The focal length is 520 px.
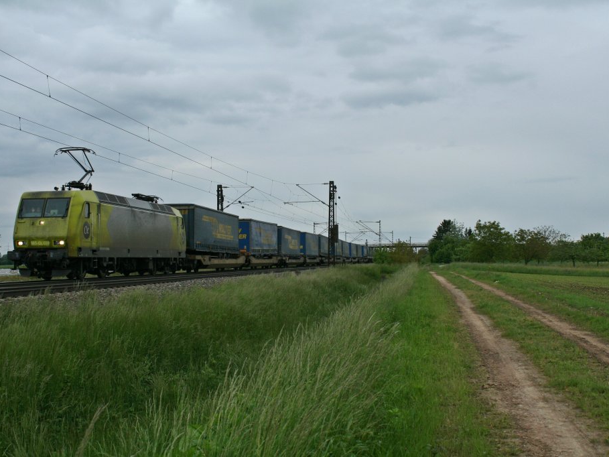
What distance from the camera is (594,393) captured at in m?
6.75

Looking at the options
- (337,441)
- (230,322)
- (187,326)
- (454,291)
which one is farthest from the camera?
(454,291)

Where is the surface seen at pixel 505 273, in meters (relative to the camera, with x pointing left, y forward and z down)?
(-21.54, 55.65, 4.79)

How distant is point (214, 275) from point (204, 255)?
652 centimetres

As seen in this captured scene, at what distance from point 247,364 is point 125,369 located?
8.42 ft

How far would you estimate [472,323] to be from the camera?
14754 millimetres

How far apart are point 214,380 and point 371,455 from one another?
179 inches

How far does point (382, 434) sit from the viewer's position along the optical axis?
5.03m

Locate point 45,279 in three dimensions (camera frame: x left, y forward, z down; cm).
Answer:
(963, 1902, 191)

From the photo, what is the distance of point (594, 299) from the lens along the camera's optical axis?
20503 millimetres

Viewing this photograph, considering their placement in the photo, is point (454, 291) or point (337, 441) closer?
point (337, 441)

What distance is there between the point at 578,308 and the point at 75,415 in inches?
597

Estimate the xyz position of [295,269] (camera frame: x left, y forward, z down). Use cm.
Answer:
(66, 3853, 308)

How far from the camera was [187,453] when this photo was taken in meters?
3.40

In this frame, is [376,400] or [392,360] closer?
[376,400]

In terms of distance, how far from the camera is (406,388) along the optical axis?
22.9ft

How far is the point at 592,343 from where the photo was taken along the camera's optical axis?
1059cm

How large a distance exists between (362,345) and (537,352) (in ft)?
14.5

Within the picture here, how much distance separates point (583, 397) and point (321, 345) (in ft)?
11.1

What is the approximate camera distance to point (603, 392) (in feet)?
22.5

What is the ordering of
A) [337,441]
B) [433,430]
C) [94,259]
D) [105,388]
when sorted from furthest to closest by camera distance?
[94,259] > [105,388] > [433,430] > [337,441]

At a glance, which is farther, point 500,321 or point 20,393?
point 500,321

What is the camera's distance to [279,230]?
46941mm
